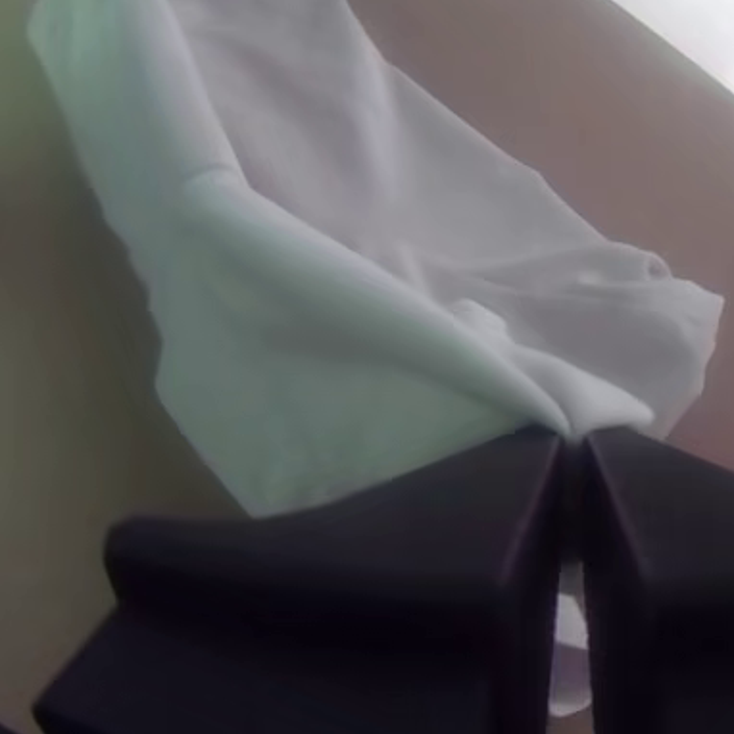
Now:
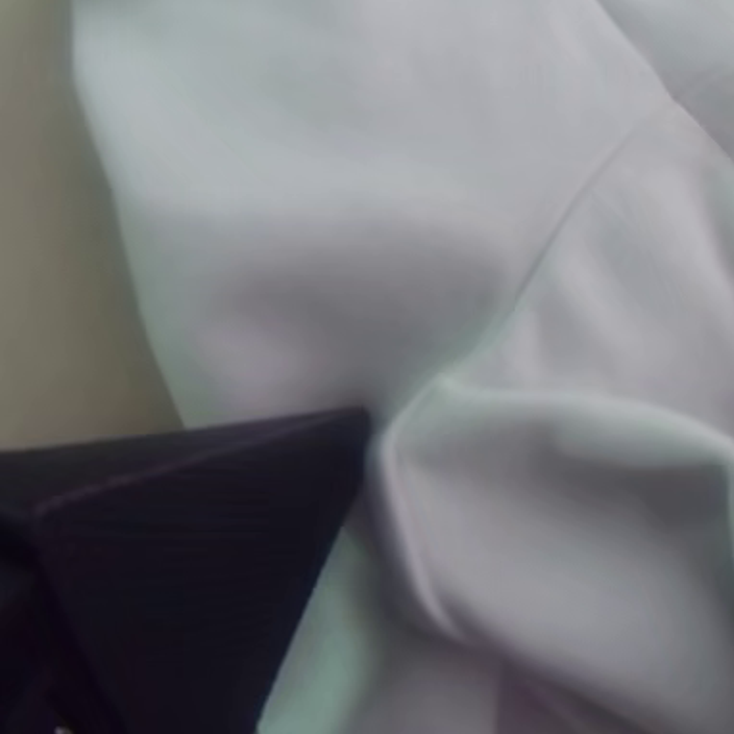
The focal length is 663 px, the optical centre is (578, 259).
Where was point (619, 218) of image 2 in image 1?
[387, 248]
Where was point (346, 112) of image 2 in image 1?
[305, 221]
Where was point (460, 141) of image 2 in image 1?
[339, 229]
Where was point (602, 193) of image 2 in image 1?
[382, 242]
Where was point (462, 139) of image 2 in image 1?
[340, 228]
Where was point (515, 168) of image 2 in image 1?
[356, 236]
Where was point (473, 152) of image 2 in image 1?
[343, 232]
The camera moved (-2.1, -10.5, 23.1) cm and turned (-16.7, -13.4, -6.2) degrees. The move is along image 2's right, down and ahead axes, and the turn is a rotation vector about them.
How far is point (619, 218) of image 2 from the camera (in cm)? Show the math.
In image 1: (387, 248)
Lens distortion: small
Corrected for the turn = (387, 248) rotated by (16.7, 13.4, 6.2) degrees = (555, 39)
Parallax in y = 39 - 218 = -179 px
Pixels from centre = 39 - 259 = -220 px
Depth = (focal length * move down - pixels from centre * move ahead) / parallax = (663 * (-10.5) - (-220) * 23.1) / (-179) = (-6961.5 - (-5082)) / (-179) = -1879.5 / (-179) = 10.5 cm
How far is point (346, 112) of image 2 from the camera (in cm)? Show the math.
In image 1: (305, 221)
Lens distortion: too large to triangulate
Estimated depth: about 10.1 cm
